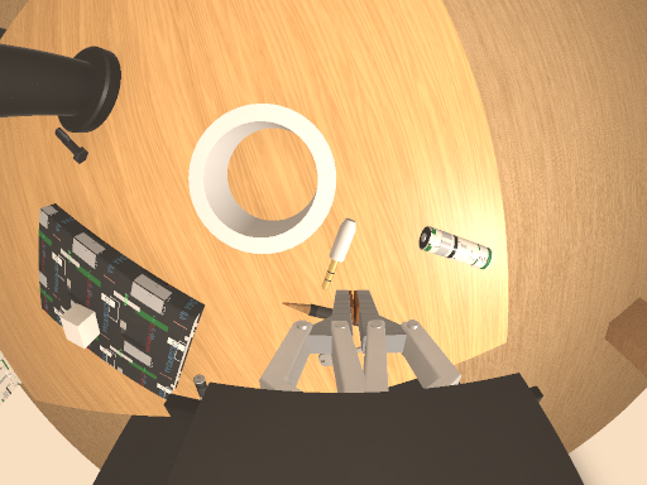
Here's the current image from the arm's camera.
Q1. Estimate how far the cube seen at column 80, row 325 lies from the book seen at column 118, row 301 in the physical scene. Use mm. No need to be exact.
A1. 60

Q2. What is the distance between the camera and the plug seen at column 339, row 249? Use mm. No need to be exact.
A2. 220

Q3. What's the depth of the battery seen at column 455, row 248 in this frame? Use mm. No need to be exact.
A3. 211

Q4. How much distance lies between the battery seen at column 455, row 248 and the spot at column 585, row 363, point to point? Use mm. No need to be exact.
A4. 2417

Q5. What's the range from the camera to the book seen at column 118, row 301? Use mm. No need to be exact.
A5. 225

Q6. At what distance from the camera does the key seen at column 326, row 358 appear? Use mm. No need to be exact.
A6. 267

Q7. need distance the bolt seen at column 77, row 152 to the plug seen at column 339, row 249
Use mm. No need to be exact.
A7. 276

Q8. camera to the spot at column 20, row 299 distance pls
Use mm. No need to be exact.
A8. 267

